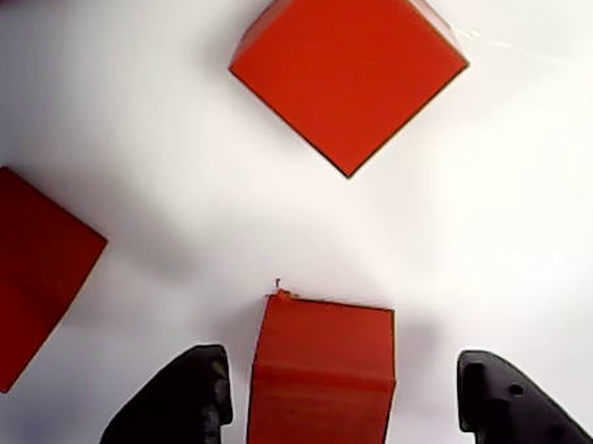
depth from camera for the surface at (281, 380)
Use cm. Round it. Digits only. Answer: 10
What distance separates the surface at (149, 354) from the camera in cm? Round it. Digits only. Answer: 13
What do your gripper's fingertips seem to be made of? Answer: They look like black plastic or rubber.
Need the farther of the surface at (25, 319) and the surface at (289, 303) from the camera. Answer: surface at (289, 303)
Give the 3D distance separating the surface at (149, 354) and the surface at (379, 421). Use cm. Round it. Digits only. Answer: 5
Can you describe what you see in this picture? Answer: Several red blocks sit on a white surface, with one of them between my two dark gripper fingers.
